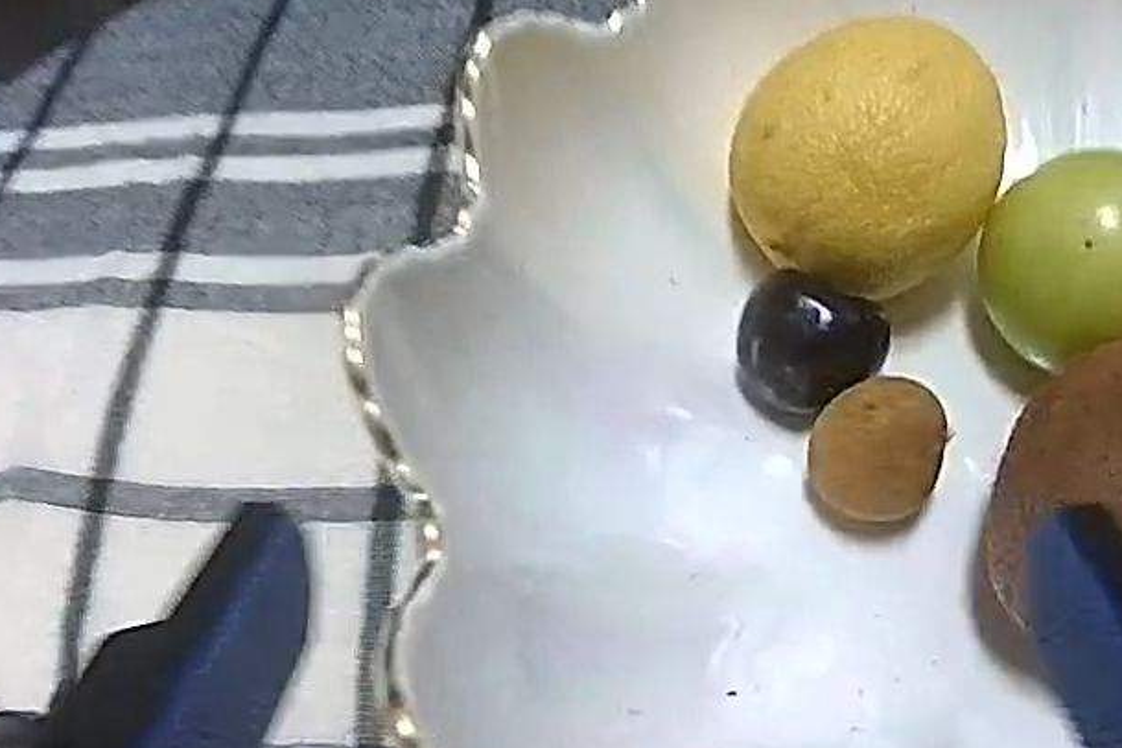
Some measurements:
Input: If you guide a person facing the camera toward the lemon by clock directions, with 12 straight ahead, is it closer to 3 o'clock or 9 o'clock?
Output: 9 o'clock
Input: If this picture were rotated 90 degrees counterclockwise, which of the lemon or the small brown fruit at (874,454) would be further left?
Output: the lemon
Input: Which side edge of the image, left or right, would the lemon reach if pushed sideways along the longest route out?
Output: left
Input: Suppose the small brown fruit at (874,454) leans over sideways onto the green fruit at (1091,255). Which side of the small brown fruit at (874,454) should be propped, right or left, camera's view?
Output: right
